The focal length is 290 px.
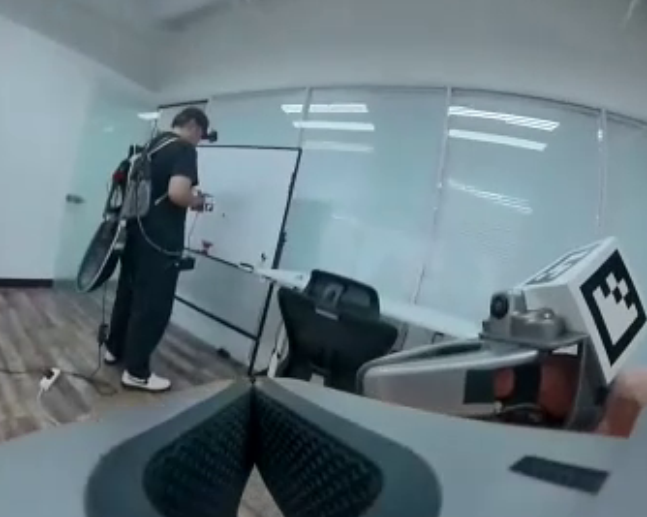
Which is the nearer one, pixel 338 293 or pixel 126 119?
pixel 338 293

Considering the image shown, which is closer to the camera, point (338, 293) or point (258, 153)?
point (338, 293)

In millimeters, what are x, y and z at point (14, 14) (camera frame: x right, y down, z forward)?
(-2500, -2131, 1091)

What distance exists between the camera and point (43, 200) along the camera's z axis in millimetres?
1930

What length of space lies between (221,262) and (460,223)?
5.213ft

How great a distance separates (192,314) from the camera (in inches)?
98.04

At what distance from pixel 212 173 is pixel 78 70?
1.895m

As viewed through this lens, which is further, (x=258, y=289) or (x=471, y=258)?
(x=258, y=289)

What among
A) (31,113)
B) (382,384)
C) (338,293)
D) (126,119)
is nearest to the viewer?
(382,384)

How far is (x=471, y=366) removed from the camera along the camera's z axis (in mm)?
156

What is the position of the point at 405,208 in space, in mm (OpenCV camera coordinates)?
(524, -310, 1854)

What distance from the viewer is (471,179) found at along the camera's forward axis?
171.6cm

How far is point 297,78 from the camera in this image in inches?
83.32

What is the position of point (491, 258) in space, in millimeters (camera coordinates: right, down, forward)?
(986, 10, 1686)

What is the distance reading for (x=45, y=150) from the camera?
1816mm

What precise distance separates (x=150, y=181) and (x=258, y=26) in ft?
6.642

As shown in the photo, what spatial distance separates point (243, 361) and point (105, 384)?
3.567 ft

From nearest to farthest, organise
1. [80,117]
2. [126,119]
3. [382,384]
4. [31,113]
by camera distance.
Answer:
[382,384], [31,113], [80,117], [126,119]

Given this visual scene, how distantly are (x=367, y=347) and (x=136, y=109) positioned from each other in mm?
3371

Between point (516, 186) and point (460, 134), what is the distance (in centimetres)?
45.6

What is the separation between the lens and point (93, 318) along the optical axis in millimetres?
2041

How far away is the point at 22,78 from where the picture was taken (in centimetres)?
139.8

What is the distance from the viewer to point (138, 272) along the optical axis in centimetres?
139.1
